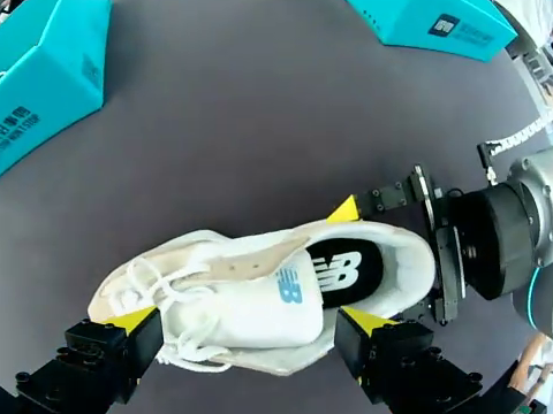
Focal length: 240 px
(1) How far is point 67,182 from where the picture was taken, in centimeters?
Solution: Point 67,182 sits about 22.2 cm away.
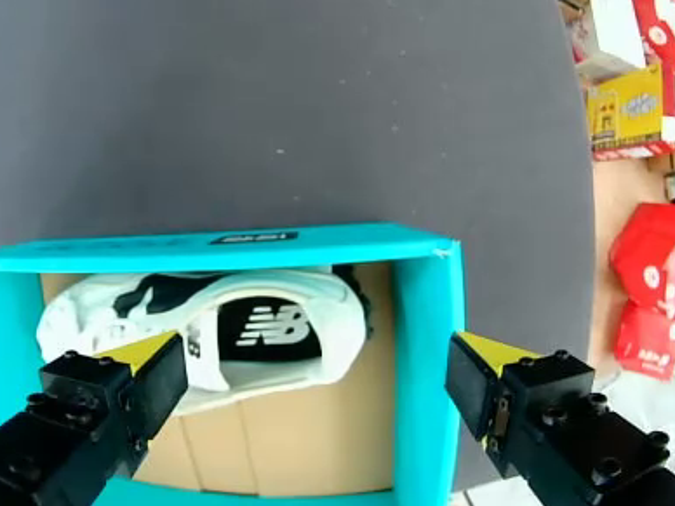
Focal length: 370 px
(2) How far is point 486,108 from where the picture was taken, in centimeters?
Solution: Point 486,108 sits about 30.6 cm away.
